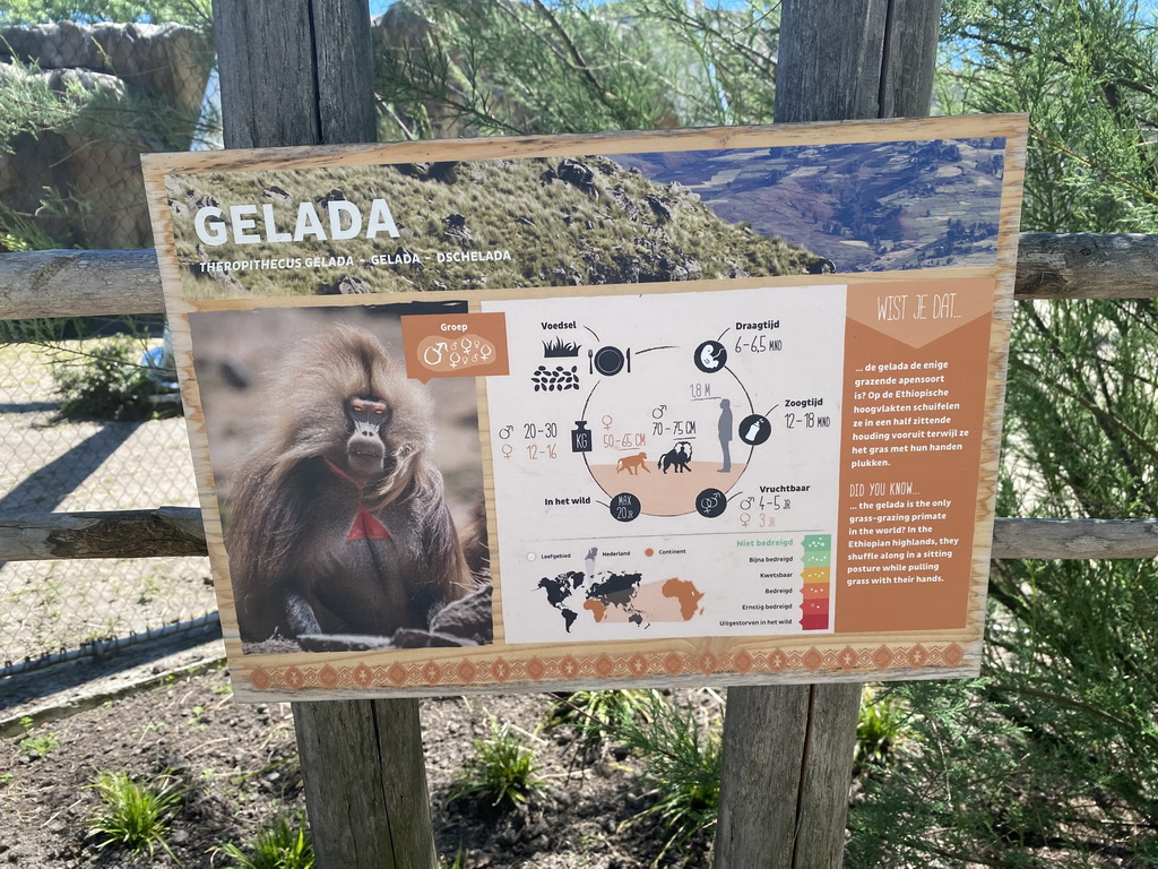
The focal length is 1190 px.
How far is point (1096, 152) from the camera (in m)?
1.267
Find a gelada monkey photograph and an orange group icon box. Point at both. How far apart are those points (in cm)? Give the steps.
Gelada monkey photograph: at (343, 483), depth ~ 111.3 cm
Orange group icon box: at (455, 345), depth ~ 106.6 cm
Gap in the image plane ~ 16.7 cm
Depth gap = 111.3 - 106.6 = 4.7 cm
Distance = sqrt(gap in the image plane**2 + depth gap**2) = sqrt(16.7**2 + 4.7**2) = 17.3 cm
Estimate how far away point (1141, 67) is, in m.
1.325
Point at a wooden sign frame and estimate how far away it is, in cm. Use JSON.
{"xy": [622, 366], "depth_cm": 107.4}
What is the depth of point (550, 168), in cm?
102.8
